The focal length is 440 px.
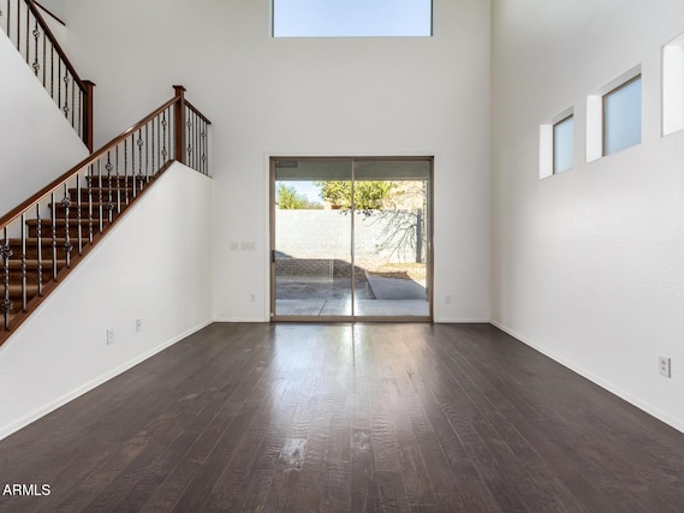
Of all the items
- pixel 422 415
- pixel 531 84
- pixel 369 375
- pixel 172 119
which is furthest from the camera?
pixel 172 119

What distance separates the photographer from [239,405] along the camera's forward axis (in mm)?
2976

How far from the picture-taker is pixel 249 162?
619cm

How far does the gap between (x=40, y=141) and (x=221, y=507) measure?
4585 millimetres

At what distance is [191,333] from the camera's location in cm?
542

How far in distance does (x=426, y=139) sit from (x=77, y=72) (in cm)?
501

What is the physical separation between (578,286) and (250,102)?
4.75 meters

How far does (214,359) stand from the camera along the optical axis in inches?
165

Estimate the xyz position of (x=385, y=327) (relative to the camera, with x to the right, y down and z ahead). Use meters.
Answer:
(0.57, 0.94, 5.82)

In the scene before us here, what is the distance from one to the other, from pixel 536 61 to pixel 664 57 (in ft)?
6.80

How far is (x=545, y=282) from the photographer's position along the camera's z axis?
174 inches

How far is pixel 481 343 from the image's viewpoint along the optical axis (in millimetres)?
4902

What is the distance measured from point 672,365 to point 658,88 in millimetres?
1718

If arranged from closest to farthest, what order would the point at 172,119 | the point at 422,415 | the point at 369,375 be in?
the point at 422,415 < the point at 369,375 < the point at 172,119

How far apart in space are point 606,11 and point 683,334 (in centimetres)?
245

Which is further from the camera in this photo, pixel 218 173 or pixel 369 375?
pixel 218 173

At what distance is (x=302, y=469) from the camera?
2103mm

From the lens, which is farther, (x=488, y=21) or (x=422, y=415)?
(x=488, y=21)

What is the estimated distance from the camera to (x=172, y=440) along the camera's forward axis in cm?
244

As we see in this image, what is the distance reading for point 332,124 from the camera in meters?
6.16

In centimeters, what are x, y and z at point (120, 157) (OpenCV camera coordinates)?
(-307, -137, 620)

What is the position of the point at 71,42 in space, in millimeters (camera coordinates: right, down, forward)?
(-3785, -2997, 6261)

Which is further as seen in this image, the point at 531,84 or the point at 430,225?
the point at 430,225
